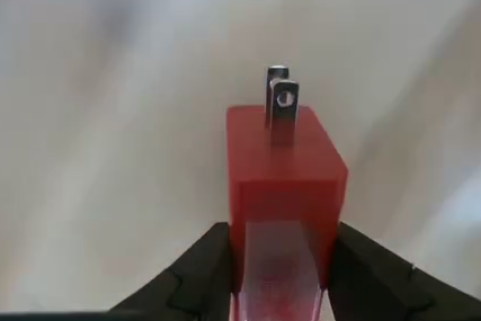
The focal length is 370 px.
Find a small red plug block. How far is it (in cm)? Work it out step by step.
Location: (282, 194)
Edge pixels: (230, 202), (343, 198)
Span in pixels = √((343 - 230)² + (202 - 198)²) = 113 px
Physical span ≈ 2.7 cm
Depth = focal length × physical span / span in pixels = 370 × 2.7 / 113 = 8.8 cm
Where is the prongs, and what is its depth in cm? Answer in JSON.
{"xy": [284, 100], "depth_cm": 9.3}
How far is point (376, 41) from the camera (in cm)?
12.5
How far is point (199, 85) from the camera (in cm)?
12.7
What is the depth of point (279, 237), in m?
0.090
